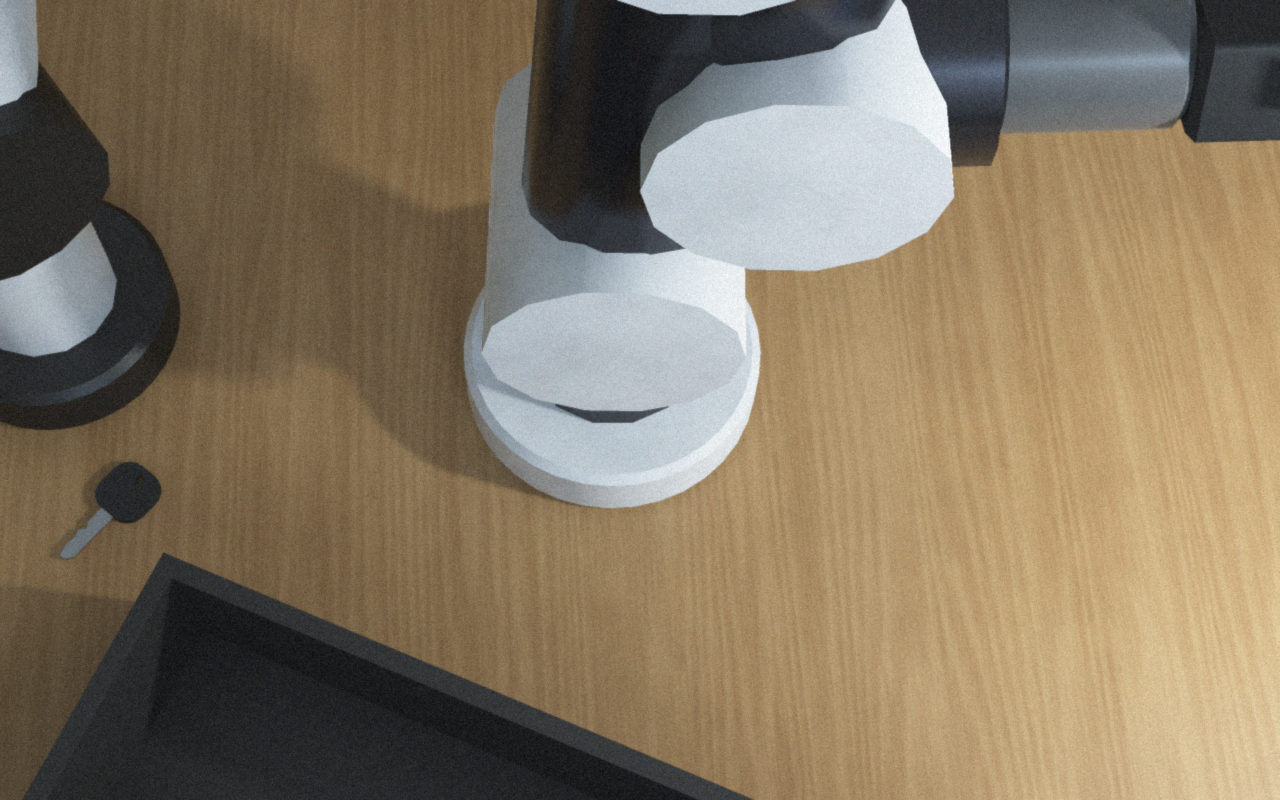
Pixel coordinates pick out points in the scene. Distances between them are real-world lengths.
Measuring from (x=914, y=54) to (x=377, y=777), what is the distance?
403 millimetres

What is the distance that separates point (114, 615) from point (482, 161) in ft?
0.977

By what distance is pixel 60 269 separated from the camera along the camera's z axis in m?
0.798

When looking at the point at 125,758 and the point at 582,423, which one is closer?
the point at 125,758

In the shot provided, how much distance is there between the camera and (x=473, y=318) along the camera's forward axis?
864 mm

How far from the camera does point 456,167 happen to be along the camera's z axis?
0.940m

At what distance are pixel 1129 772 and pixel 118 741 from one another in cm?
44.8

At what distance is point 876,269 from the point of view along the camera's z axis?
3.022ft

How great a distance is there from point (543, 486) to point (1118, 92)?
1.136ft

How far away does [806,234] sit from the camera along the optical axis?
25.48 inches

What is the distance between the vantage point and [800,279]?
3.009 feet

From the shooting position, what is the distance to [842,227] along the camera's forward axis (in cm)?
64.3

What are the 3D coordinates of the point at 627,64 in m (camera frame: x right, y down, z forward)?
(-0.004, -0.110, 0.590)

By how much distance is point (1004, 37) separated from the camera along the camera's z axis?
0.603 m

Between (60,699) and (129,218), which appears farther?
(129,218)

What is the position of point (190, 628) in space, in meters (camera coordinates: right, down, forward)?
(-0.202, 0.102, 0.806)

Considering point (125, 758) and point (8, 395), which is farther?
point (8, 395)
